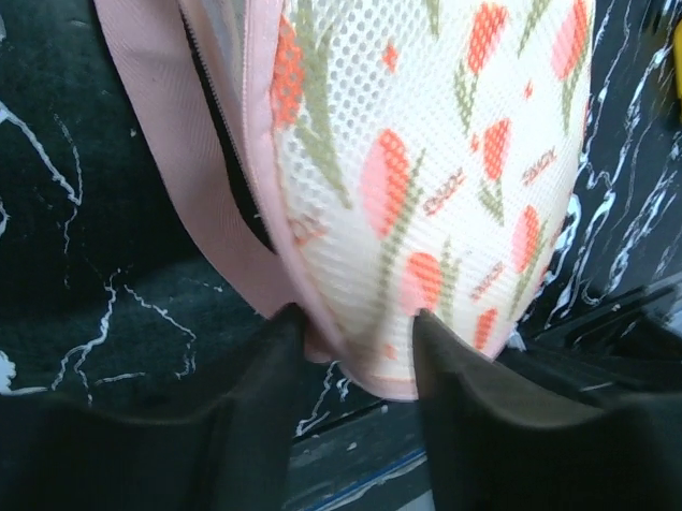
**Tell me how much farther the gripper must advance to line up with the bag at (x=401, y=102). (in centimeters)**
3

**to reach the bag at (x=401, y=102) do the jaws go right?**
yes

